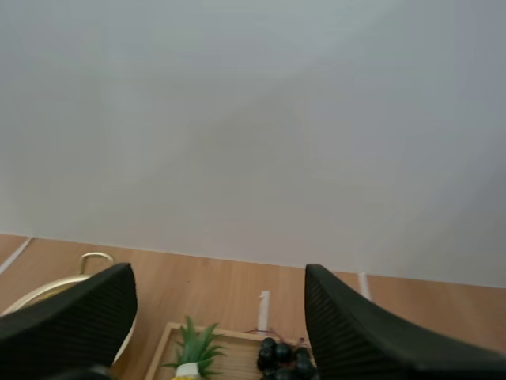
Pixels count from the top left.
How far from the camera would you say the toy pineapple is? It's 0.346 m away.
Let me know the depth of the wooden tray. 0.401 m or so.
